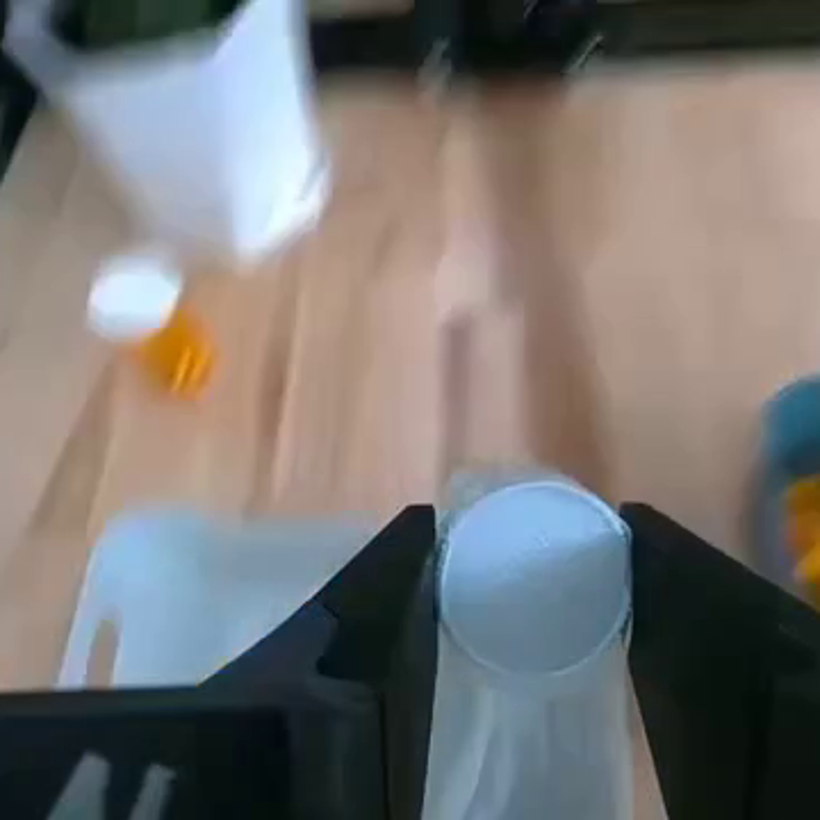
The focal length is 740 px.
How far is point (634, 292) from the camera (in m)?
0.432
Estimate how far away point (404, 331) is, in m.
0.427
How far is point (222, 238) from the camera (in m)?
0.440
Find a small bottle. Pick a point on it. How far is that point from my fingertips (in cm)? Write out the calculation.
Where the fingertips would meet: at (539, 533), depth: about 10.9 cm
Small bottle: at (140, 317), depth: about 36.4 cm
Ahead = object depth - fingertip depth = 36.4 - 10.9 = 25.5 cm
Right of the fingertips: about -17.3 cm
Down from the fingertips: about -6.3 cm
Total distance = sqrt(ahead^2 + right^2 + down^2) = sqrt(25.5^2 + (-17.3)^2 + (-6.3)^2) = 31.5 cm
